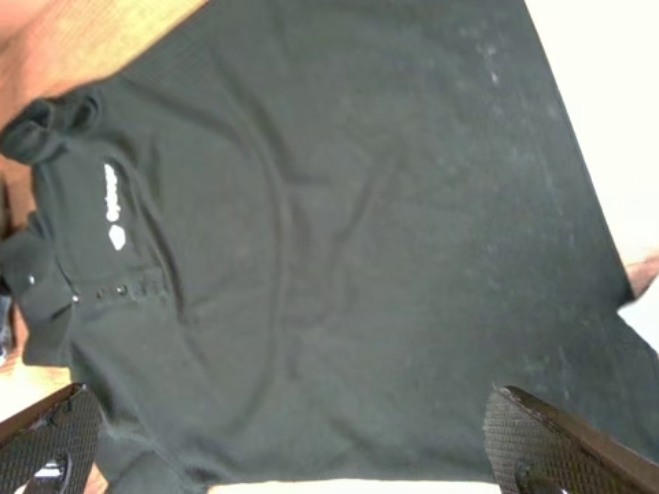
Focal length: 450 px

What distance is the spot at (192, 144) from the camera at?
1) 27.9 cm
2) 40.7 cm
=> 2
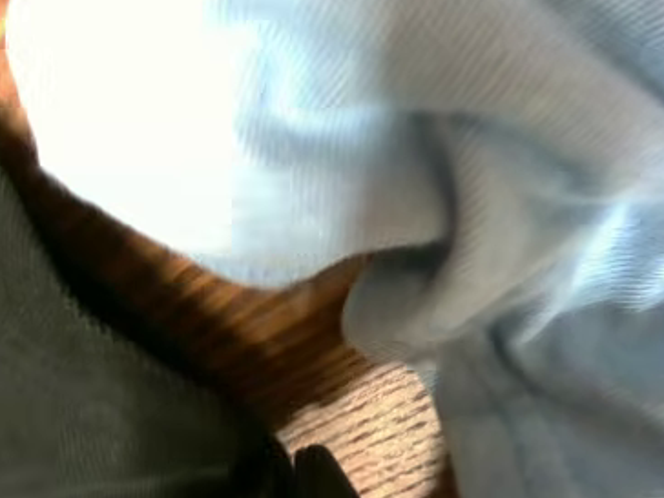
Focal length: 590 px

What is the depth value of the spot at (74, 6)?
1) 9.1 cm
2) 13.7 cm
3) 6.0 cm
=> 3
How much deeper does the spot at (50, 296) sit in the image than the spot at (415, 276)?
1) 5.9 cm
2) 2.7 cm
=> 2
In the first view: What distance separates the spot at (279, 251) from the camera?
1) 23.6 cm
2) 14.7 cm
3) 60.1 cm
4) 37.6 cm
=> 4
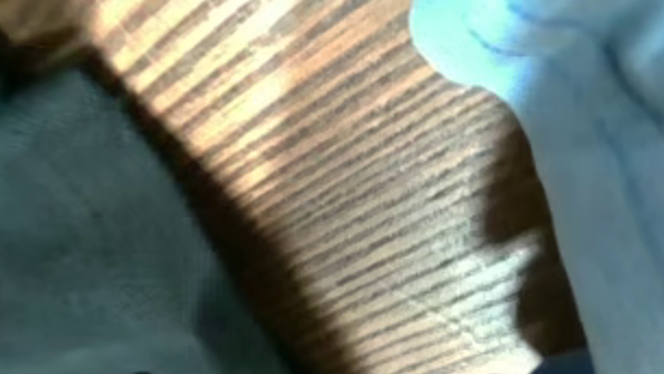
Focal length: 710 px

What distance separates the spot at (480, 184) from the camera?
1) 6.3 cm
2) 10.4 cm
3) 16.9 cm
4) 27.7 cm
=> 2
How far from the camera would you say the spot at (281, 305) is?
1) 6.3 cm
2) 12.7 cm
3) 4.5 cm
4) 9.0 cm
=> 2
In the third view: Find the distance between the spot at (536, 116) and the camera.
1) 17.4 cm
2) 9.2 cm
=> 2
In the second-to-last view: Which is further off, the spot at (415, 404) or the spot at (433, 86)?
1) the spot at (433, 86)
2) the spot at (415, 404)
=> 2
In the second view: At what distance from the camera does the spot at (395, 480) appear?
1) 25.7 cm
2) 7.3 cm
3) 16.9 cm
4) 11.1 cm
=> 4
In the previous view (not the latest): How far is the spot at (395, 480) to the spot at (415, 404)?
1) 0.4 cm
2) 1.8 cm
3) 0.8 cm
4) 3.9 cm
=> 2
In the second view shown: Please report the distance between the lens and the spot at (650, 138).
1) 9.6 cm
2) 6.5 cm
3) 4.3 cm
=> 2
